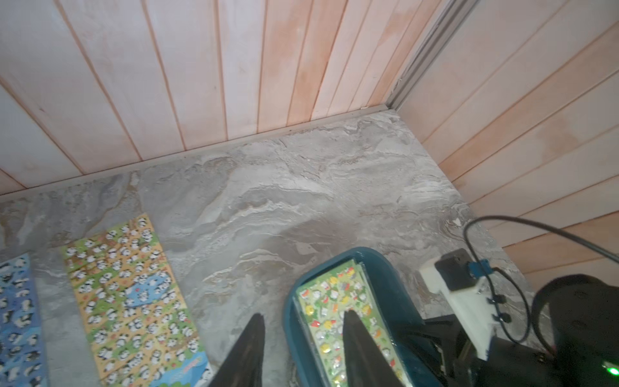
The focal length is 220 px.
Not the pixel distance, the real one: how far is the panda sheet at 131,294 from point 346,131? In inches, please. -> About 18.2 inches.
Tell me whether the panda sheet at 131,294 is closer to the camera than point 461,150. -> Yes.
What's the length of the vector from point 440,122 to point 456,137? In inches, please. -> roughly 2.0 inches
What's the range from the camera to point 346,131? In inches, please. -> Somewhere near 19.6 inches.
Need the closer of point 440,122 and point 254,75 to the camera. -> Point 254,75, by the look of it.
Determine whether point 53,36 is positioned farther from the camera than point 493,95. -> No.
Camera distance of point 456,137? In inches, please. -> 20.5 inches.
